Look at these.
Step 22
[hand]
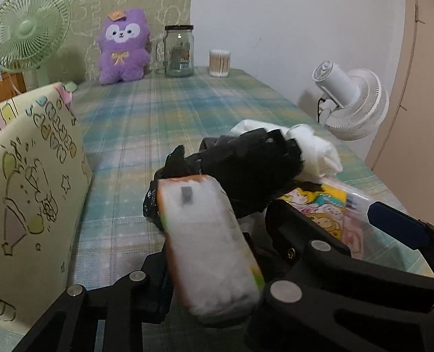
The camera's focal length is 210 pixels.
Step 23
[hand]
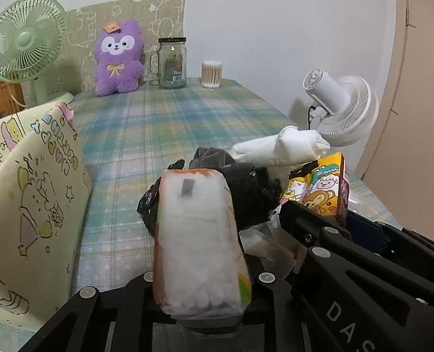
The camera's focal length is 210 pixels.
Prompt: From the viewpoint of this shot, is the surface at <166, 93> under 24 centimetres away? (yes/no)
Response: no

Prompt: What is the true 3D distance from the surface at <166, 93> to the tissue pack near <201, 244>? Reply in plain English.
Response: The real-world distance between the surface at <166, 93> and the tissue pack near <201, 244> is approximately 48.1 centimetres.

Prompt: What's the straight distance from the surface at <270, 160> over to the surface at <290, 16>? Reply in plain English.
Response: Measured in 3D, the distance from the surface at <270, 160> to the surface at <290, 16> is 71.7 centimetres.

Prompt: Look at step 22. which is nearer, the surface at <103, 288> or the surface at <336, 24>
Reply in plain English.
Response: Measured from the camera, the closer of the surface at <103, 288> and the surface at <336, 24> is the surface at <103, 288>.

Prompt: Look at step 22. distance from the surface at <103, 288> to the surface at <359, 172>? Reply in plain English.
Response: The distance from the surface at <103, 288> to the surface at <359, 172> is 27.9 centimetres.

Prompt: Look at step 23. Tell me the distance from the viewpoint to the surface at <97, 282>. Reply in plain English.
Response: The surface at <97, 282> appears at a camera distance of 12.0 centimetres.

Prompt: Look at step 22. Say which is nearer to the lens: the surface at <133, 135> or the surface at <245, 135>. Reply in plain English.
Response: Of the two, the surface at <133, 135> and the surface at <245, 135>, the one nearest the camera is the surface at <245, 135>.

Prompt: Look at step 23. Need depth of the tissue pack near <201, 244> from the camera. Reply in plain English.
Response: The tissue pack near <201, 244> has a depth from the camera of 6.3 centimetres.

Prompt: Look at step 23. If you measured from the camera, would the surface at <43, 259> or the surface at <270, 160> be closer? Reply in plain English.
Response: Between the surface at <270, 160> and the surface at <43, 259>, the nearer to the camera turns out to be the surface at <43, 259>.

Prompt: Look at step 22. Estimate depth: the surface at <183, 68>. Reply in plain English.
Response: The distance between the lens and the surface at <183, 68> is 47.7 centimetres.

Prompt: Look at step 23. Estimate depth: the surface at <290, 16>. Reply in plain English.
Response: The scene depth at the surface at <290, 16> is 56.0 centimetres.

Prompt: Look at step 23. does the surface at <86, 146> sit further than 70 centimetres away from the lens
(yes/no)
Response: no

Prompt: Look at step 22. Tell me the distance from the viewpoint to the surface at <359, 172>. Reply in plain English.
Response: From where the picture was taken, the surface at <359, 172> is about 22.4 centimetres away.

